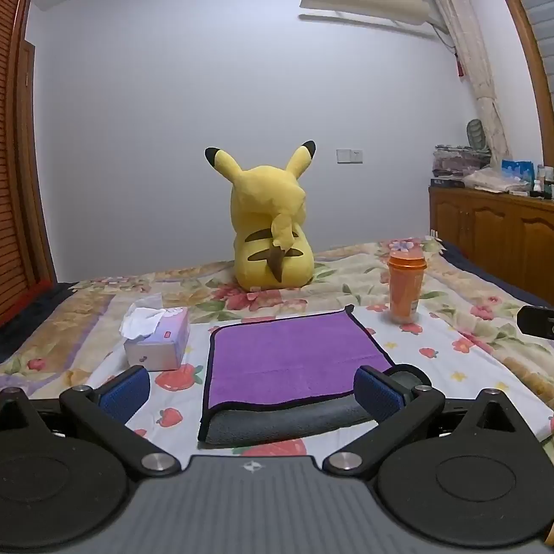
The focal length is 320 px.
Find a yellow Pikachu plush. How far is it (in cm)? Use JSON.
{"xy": [273, 255], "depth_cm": 84.2}
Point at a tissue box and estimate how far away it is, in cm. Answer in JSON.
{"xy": [162, 350], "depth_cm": 50.3}
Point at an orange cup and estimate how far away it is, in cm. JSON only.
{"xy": [405, 268], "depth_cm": 55.7}
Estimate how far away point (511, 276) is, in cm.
122.2
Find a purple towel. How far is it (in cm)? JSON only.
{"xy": [294, 360], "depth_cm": 51.1}
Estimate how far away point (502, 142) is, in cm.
131.5
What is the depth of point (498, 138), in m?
1.317
